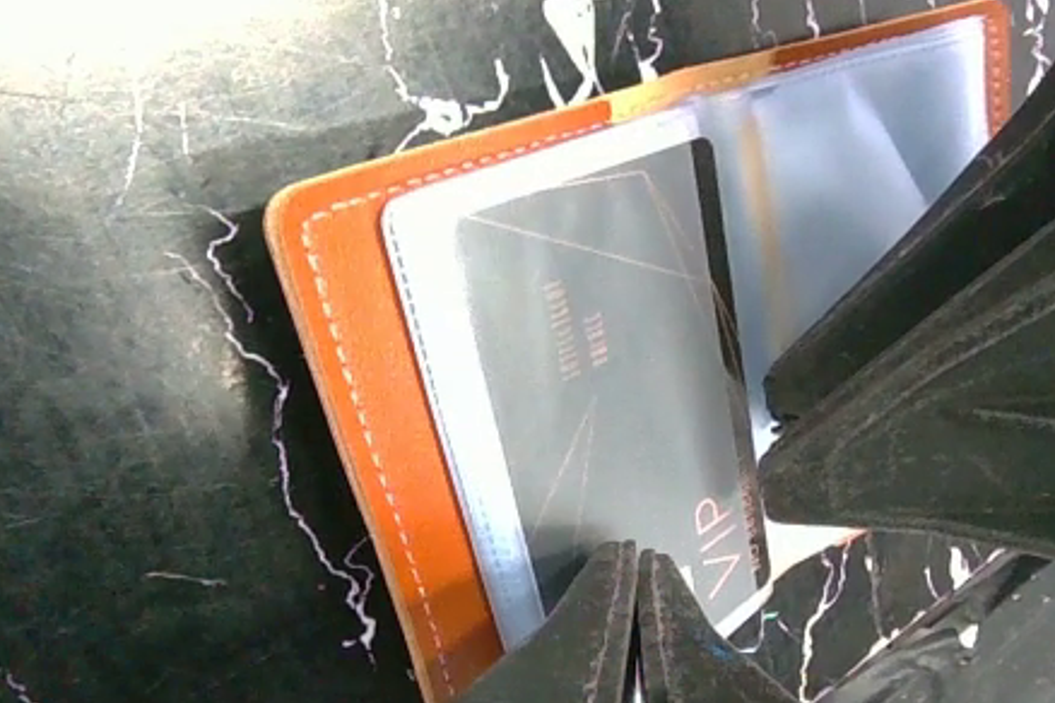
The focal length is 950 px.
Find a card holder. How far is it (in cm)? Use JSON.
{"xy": [415, 273], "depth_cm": 12.3}
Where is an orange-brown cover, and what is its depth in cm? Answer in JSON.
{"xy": [323, 220], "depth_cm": 11.6}
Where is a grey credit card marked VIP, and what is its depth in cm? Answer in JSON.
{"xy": [598, 273], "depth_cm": 14.3}
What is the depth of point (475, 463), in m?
0.133
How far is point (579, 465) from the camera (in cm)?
14.6
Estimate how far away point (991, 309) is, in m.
0.127
